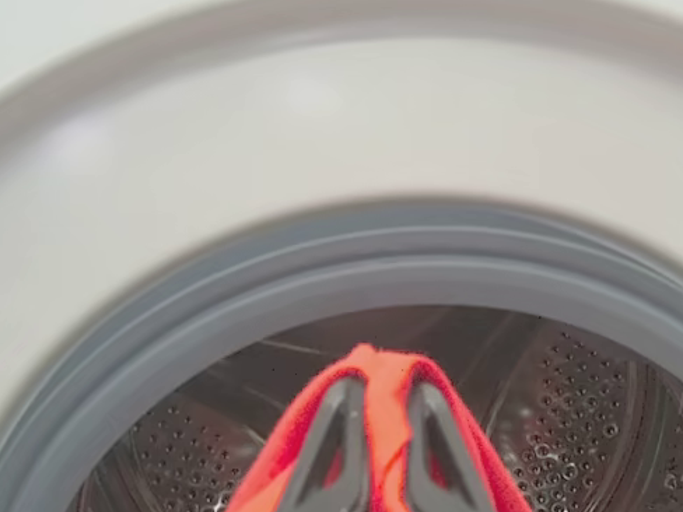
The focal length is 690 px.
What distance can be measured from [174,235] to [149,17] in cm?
6.3

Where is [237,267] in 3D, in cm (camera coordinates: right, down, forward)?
(-3.3, 0.5, 22.4)

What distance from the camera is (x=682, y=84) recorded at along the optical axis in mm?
200

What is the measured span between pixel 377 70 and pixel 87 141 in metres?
0.090

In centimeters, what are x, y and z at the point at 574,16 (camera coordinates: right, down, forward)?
(6.6, -6.7, 19.4)

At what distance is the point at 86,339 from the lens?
0.761 ft

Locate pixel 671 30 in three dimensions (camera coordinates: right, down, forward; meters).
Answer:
(0.092, -0.063, 0.191)

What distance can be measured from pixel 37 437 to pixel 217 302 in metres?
0.078

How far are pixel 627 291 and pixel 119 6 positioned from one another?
0.563ft

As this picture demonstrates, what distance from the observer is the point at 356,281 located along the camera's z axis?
0.219 meters

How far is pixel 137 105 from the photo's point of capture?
0.703 feet

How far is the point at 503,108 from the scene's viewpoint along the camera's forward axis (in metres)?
0.206

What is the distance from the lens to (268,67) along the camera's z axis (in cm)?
20.9

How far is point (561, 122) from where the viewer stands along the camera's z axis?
20.5 cm

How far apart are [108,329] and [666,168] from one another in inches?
7.25

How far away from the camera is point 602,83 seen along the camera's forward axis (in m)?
0.204

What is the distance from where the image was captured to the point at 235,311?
22.3 centimetres

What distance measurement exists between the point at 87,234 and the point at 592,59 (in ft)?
0.535
